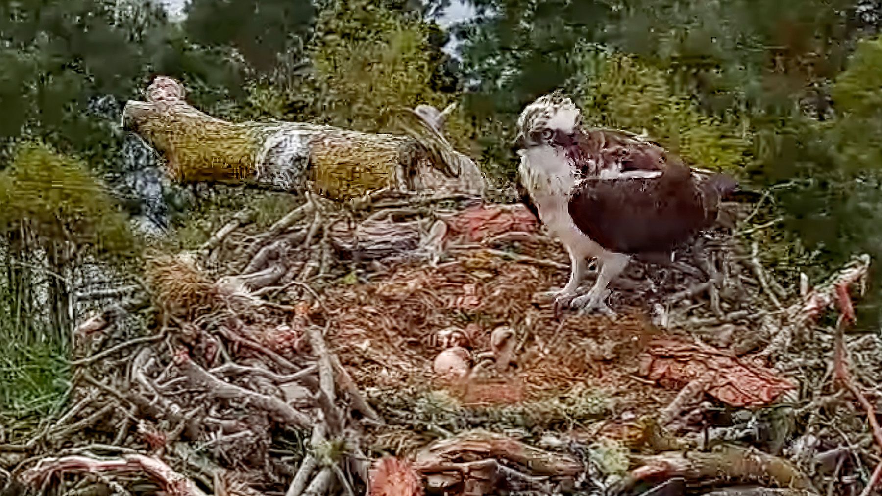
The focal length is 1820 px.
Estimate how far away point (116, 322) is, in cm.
370.1
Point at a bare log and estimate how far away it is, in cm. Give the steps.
Pixel: (295, 153)
Opposite edges: (125, 124), (482, 177)
Apparent size = √((482 − 125)² + (177 − 124)²) = 361 px
Physical size ≈ 93.2 cm
Distance = focal length × physical size ÷ apparent size = 1820 × 93.2 ÷ 361 = 469.9 cm
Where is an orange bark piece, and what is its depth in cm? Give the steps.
Pixel: (713, 371)
Opposite edges: (644, 355), (790, 389)
Apparent size = √((790 − 644)² + (389 − 355)²) = 150 px
Physical size ≈ 28.3 cm
Distance = focal length × physical size ÷ apparent size = 1820 × 28.3 ÷ 150 = 343.4 cm
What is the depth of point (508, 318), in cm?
377.1
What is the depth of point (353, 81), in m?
4.831
